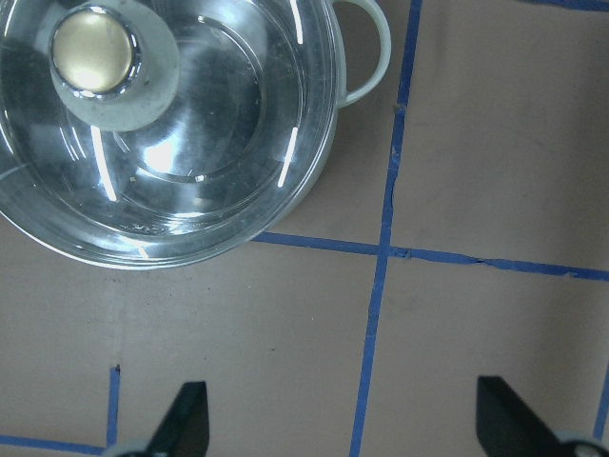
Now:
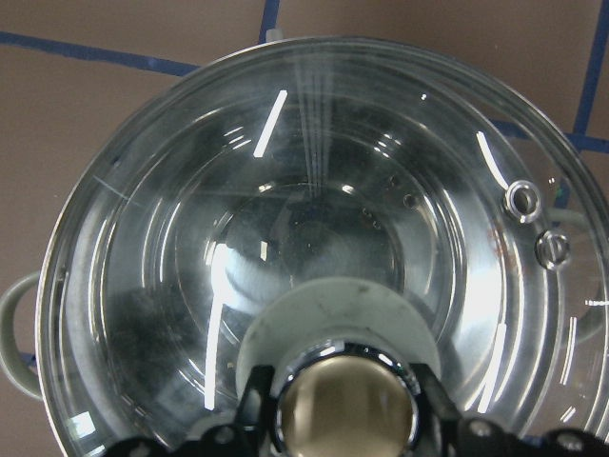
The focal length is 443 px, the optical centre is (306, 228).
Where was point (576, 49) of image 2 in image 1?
out of view
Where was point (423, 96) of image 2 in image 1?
out of view
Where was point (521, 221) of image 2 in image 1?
out of view
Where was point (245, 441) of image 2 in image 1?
on the gripper
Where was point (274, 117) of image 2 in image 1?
out of view
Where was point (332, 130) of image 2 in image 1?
out of view
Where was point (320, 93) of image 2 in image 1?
out of view
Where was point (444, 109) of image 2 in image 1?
out of view
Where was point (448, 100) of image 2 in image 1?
out of view
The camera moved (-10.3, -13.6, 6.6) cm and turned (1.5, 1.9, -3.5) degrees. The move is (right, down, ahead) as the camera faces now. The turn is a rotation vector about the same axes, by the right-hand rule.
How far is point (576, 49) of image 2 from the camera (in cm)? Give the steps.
Same point in image 1: out of view, so can't triangulate
Estimated depth: about 32.0 cm
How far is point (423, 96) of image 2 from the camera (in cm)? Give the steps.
Same point in image 1: out of view, so can't triangulate
Estimated depth: about 18.8 cm
